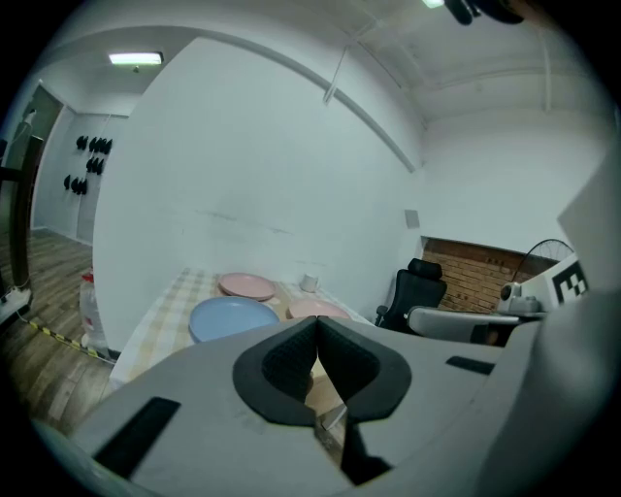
The z-distance from the camera to point x=403, y=322 is 1241 mm.
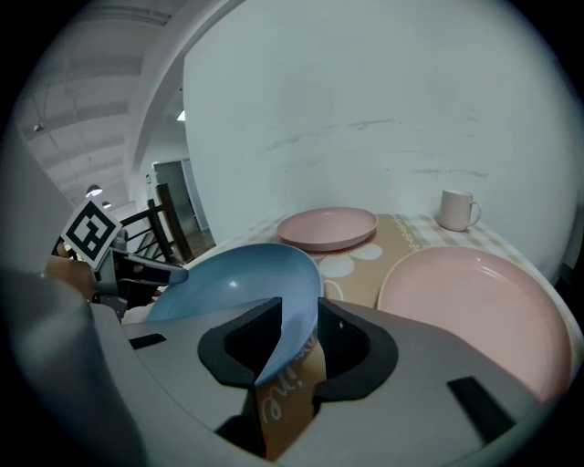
The z-distance from the camera to point x=231, y=187 is 653 mm.
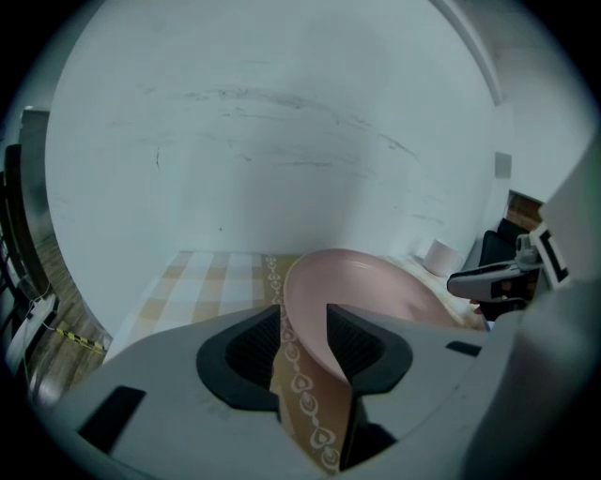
The z-distance from the camera to point x=394, y=178 is 289 mm.
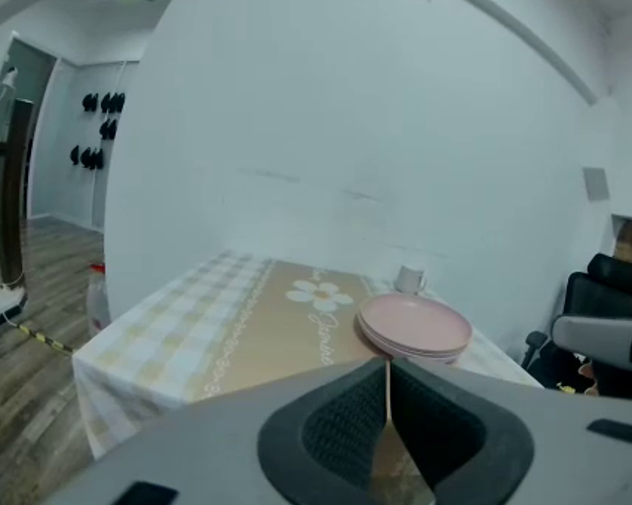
The z-distance from the camera to point x=585, y=251 is 776 mm.
